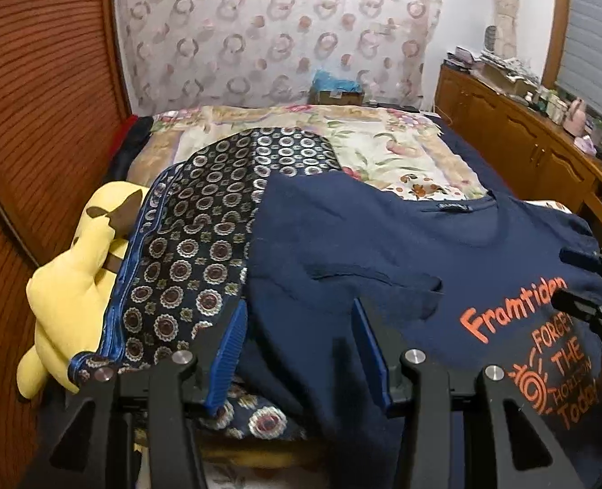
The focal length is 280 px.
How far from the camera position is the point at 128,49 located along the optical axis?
1.267m

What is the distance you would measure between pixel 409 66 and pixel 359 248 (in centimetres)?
211.6

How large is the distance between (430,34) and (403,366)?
7.569 ft

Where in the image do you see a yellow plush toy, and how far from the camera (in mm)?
(78, 275), 292 mm

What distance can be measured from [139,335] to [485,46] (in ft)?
8.800

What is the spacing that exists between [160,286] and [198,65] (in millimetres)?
1935

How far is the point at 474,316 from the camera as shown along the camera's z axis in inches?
8.58

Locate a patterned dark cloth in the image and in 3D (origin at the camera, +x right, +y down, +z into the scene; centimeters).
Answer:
(213,212), at (-6.2, -2.2, 19.0)

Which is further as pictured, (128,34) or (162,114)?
(128,34)

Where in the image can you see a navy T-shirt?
[393,248]

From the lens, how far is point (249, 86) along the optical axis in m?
1.693

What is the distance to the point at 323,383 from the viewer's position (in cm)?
10.8

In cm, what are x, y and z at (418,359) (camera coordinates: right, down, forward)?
(3.4, 3.4, 7.0)

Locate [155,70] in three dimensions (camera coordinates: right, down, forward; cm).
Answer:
(-101.8, -119.2, 145.0)

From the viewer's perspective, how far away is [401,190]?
0.753 m

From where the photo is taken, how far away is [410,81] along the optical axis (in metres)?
1.732

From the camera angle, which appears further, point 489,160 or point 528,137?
point 489,160

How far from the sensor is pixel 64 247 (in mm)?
541

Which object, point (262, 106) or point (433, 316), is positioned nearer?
point (433, 316)

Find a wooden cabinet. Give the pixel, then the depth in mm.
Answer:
(528, 145), 1085 mm

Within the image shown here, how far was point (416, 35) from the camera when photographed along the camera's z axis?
4.766 feet
